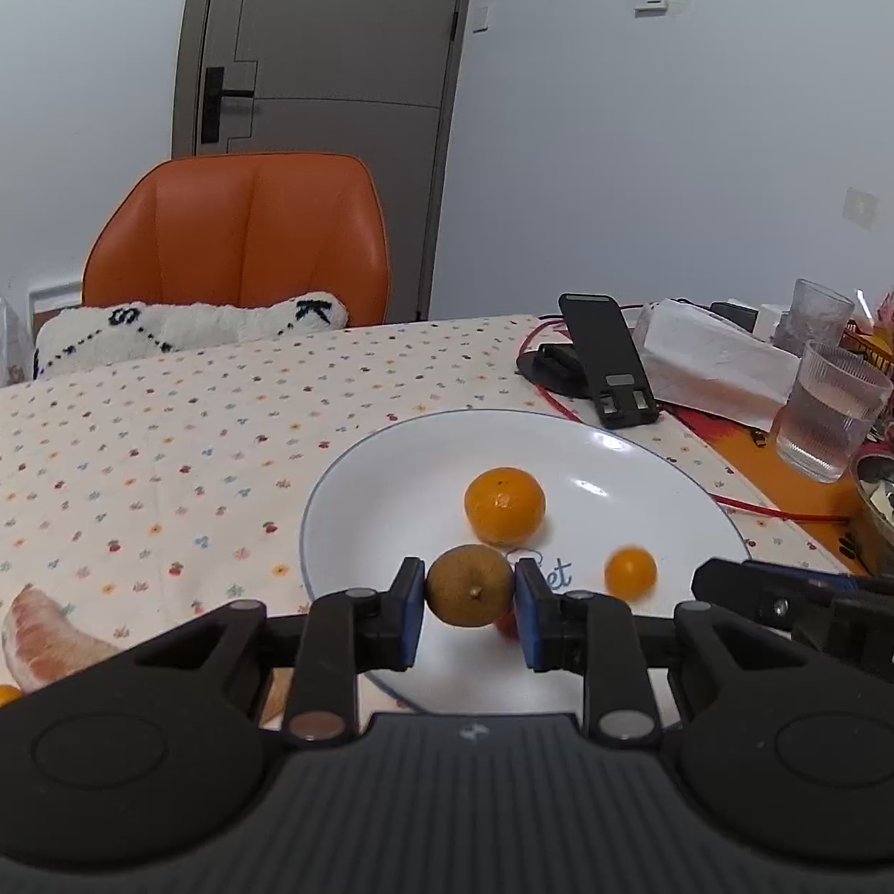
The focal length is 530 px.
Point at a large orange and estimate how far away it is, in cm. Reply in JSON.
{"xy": [503, 501], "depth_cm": 24.6}
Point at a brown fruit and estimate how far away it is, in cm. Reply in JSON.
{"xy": [471, 578], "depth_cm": 14.0}
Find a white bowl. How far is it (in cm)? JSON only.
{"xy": [389, 501], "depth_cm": 25.7}
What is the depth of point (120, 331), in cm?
56.7
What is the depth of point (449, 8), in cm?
126.9
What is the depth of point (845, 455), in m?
0.361
